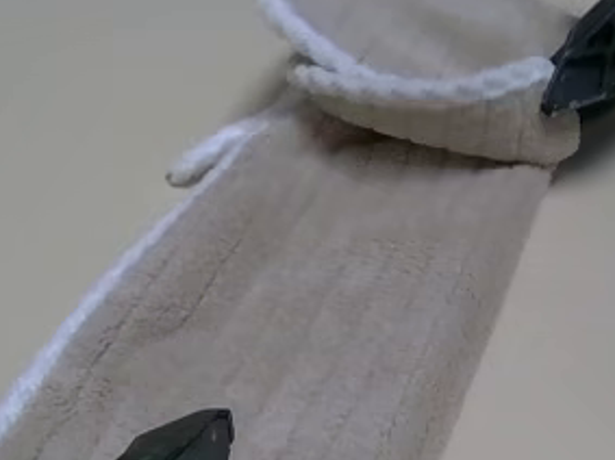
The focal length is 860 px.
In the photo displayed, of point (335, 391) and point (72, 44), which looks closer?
point (335, 391)

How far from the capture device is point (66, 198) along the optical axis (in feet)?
1.136

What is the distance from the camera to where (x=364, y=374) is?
10.34 inches

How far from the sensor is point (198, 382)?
0.261 m

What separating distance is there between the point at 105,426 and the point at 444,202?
0.150m

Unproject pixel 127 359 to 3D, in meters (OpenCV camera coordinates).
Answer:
(-0.056, 0.041, 0.270)

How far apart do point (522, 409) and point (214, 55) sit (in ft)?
0.820

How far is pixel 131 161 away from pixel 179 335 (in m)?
0.111

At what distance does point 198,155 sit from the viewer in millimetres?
359

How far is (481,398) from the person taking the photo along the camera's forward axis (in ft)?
0.839

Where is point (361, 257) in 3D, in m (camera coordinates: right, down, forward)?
(0.019, 0.010, 0.304)

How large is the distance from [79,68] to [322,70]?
151 mm

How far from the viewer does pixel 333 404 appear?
0.254 m

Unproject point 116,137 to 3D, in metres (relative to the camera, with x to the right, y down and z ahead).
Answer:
(-0.080, -0.037, 0.379)

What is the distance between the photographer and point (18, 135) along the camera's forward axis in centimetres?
38.5

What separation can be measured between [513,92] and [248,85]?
137 mm

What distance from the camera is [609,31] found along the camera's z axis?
319 mm

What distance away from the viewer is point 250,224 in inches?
12.29

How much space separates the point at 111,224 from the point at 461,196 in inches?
5.19

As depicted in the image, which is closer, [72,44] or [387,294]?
[387,294]
